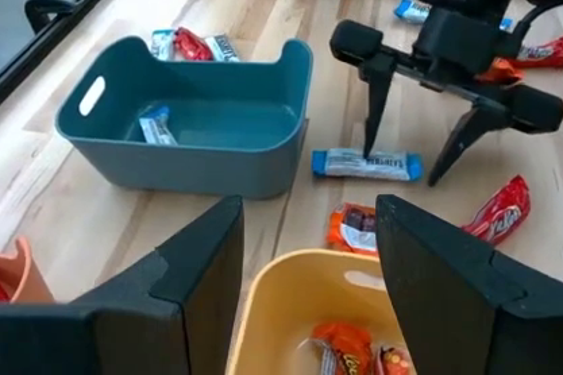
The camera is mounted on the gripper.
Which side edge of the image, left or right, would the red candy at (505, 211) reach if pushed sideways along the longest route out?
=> left
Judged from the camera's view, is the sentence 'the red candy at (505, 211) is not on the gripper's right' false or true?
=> false
